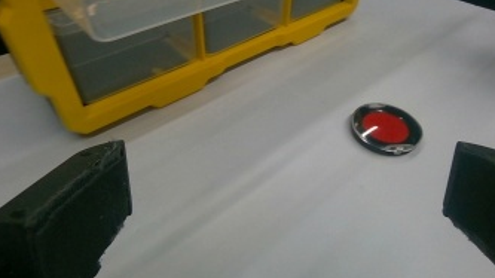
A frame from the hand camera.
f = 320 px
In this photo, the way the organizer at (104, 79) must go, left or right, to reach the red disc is right.
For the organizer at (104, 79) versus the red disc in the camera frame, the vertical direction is up.
